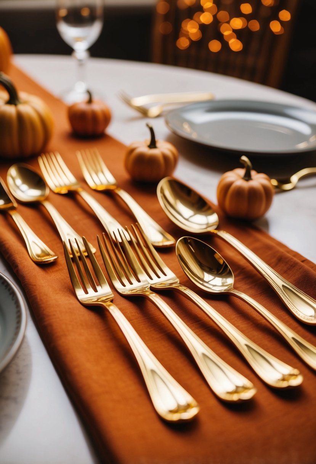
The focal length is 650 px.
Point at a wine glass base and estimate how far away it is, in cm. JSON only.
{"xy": [79, 94], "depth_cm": 106.4}
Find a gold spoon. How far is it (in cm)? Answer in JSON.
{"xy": [39, 193], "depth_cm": 71.6}
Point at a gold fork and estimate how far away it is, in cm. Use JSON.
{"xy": [240, 340], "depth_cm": 51.6}
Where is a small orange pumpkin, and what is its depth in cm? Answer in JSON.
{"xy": [244, 192], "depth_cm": 68.2}
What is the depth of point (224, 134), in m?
0.88
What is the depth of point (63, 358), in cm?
50.7
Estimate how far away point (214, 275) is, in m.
0.59
